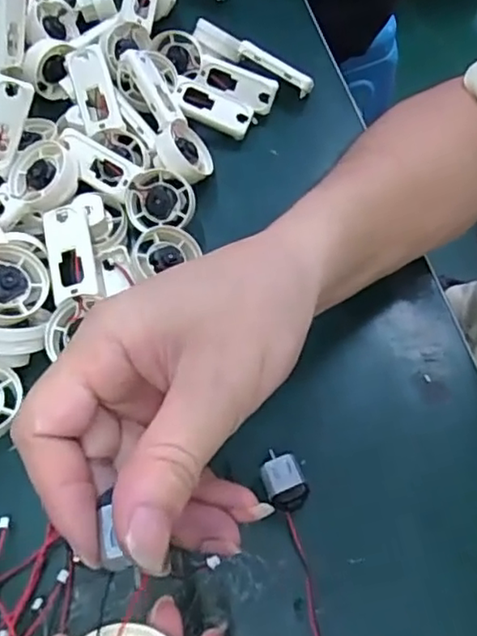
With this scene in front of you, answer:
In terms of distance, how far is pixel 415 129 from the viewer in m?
0.334

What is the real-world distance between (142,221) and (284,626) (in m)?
0.222

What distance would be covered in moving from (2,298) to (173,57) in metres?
0.204

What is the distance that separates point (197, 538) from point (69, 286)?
0.163 metres

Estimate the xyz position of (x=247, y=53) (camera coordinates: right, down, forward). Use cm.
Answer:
(0.6, -18.7, 40.7)

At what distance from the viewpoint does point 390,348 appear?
0.358 metres

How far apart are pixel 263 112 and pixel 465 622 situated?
12.21 inches

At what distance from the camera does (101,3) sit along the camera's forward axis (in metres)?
0.416

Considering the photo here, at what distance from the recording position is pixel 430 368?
356 mm

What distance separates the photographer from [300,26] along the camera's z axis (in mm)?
442

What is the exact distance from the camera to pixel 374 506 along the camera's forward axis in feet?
1.080

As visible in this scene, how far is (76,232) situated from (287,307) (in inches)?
6.55

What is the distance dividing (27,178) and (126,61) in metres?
0.098

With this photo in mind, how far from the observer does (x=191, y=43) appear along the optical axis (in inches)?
16.03

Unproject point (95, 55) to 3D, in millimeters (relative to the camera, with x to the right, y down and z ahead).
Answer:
(-89, -165, 364)

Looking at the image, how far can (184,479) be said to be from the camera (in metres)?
0.194

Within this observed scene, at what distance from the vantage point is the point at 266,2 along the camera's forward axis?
0.460m

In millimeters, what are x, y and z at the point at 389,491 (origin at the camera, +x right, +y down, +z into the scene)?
(77, 85, 333)
